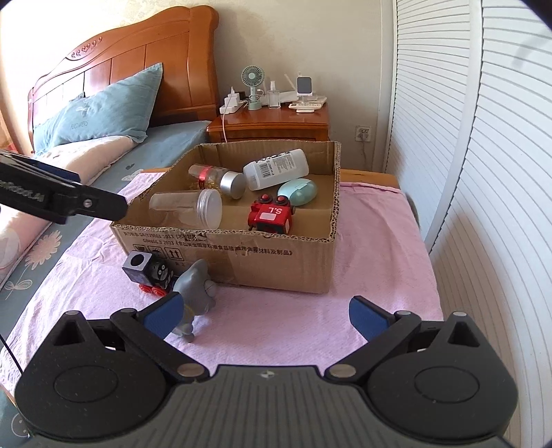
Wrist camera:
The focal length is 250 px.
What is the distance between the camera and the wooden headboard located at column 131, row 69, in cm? Its depth is about 98.1 cm.
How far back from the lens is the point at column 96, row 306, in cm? Its depth is about 26.9 cm.
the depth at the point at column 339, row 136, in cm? I'd estimate 124.2 cm.
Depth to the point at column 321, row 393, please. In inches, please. It's roughly 1.9 in from the lens.
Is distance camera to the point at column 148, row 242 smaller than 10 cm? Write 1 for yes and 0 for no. 0
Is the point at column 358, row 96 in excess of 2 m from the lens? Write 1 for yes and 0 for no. 0
